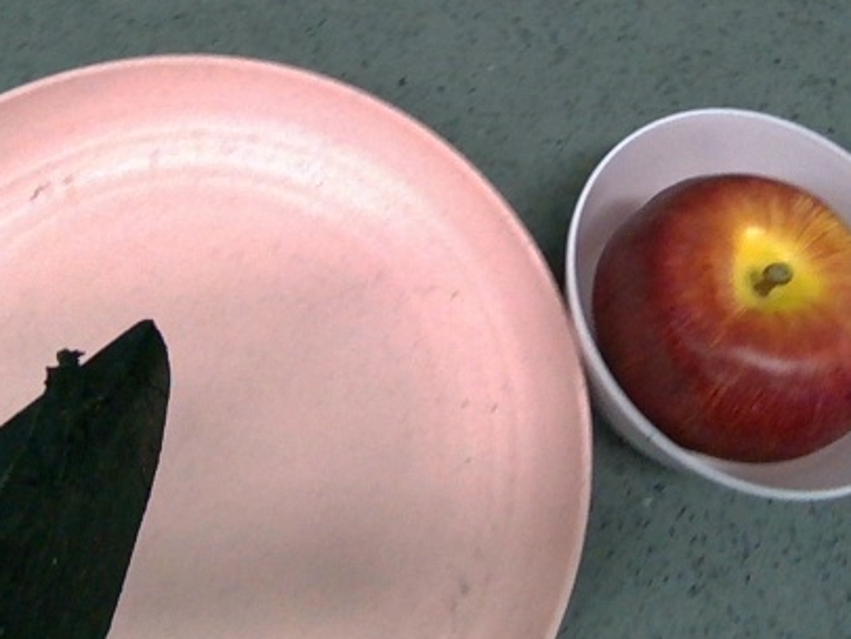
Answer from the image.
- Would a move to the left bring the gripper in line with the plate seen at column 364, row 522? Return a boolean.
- True
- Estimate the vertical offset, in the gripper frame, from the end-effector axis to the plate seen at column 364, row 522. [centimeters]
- 13 cm down.
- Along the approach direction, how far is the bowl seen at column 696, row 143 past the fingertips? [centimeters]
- 17 cm.
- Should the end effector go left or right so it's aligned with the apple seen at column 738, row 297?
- Right.
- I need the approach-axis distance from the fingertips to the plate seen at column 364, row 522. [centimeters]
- 8 cm.
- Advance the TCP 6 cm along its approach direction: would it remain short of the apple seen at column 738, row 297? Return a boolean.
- True
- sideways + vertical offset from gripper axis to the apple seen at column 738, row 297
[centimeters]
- 7 cm to the right / 6 cm down.
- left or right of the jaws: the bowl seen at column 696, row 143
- Right.
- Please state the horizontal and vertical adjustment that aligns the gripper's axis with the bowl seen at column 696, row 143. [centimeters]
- 8 cm to the right / 5 cm down.
